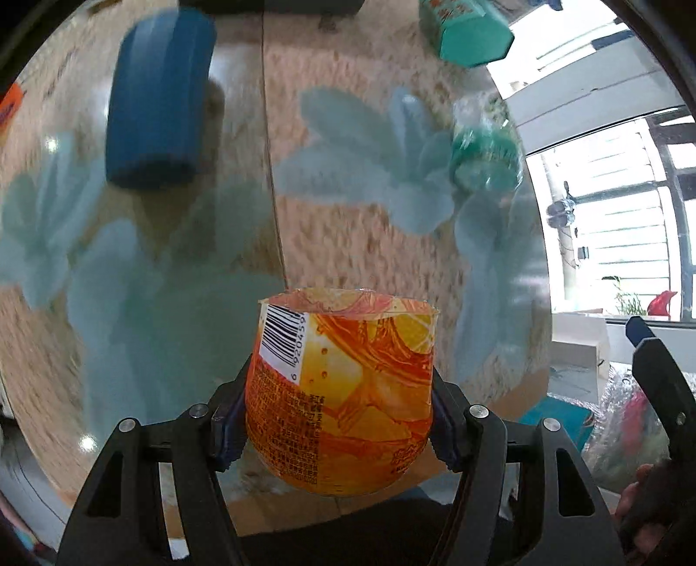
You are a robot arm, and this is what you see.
The orange-and-yellow printed cup near <341, 392> is how far from the surface at <225, 367>? 0.129 m.
The surface at <369, 109> is how far from the surface at <205, 306>? 0.201 m.
The surface at <246, 208> is how far from the surface at <549, 214>? 2.124 m.
The surface at <205, 489> is how far from the surface at <237, 477>? 0.161 m.
